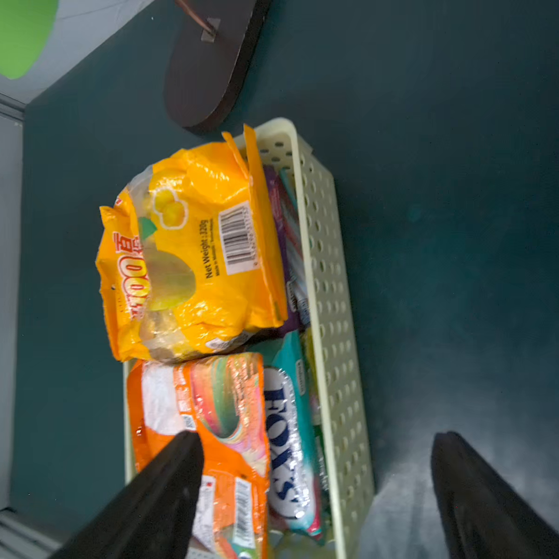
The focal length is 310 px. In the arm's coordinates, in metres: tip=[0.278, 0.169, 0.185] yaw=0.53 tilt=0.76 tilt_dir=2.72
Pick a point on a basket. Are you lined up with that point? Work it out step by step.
Basket: pixel (352, 449)
Going straight down, the gripper lands at: (420, 370)
Error right in the picture ~ -0.040 m
Error up in the picture ~ -0.050 m
Picture right, in the arm's axes = (cos(yaw), sin(yaw)) = (cos(0.53), sin(0.53)) = (0.863, 0.506)
Picture up, in the arm's axes = (-sin(yaw), cos(yaw)) = (-0.506, 0.863)
Move = error right * picture right + error up * picture up = -0.040 * (0.863, 0.506) + (-0.050) * (-0.506, 0.863) = (-0.009, -0.063) m
New position = tip + move = (0.278, 0.169) + (-0.009, -0.063) = (0.269, 0.106) m
Distance to move = sqrt((-0.009)**2 + (-0.063)**2) = 0.064 m
Lined up (within 0.02 m)? 0.064 >= 0.02, so no
